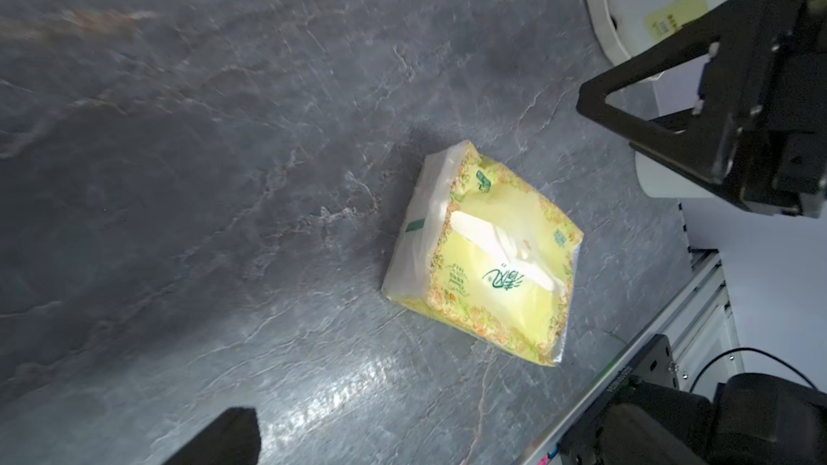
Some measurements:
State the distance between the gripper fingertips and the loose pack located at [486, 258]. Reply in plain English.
roughly 124 millimeters
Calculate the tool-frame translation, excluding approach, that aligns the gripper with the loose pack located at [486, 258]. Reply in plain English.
It's 35 millimeters right and 27 millimeters down in the gripper's frame.
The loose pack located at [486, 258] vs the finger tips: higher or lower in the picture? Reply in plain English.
The loose pack located at [486, 258] is higher in the picture.
